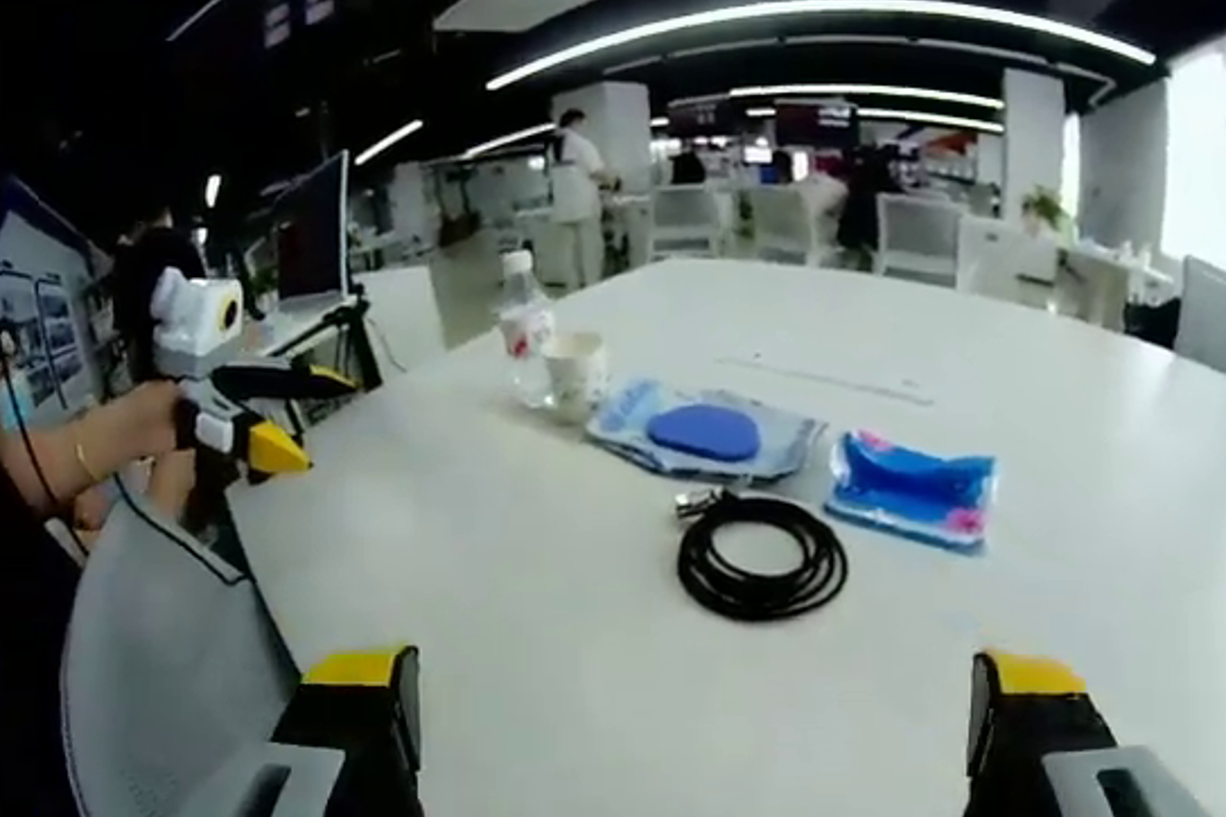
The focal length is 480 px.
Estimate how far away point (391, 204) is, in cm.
438.4
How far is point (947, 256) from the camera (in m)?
1.936
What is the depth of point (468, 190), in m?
4.830
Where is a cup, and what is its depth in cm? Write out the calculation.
Location: (590, 380)
Edge pixels: (552, 381), (608, 372)
Apparent size = sqrt((608 - 552)^2 + (381 - 372)^2) = 57 px
Physical size ≈ 5.7 cm
Depth = focal length * physical size / apparent size = 480 * 5.7 / 57 = 48.0 cm
